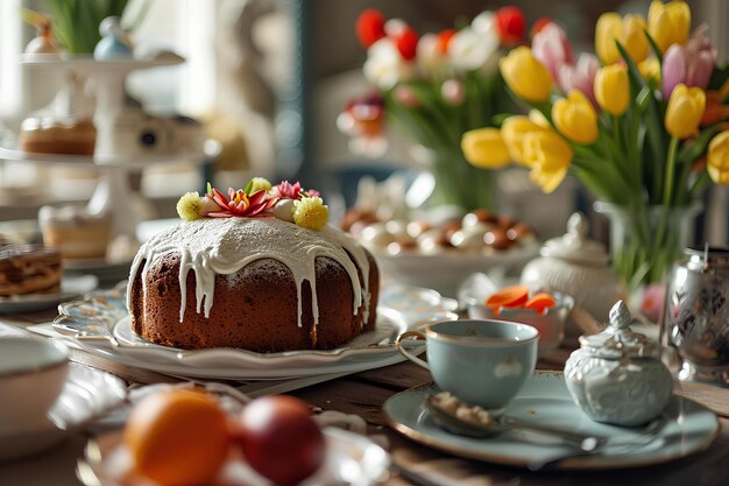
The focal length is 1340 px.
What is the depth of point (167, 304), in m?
1.131
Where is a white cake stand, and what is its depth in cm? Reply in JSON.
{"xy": [105, 153], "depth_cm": 168.1}
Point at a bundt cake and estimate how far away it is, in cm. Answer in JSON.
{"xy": [253, 276], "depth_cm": 111.4}
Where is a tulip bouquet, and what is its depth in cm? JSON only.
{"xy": [433, 93], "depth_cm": 186.8}
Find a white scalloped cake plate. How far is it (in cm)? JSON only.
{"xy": [239, 363], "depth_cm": 105.1}
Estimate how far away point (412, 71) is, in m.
1.866
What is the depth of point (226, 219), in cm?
116.7
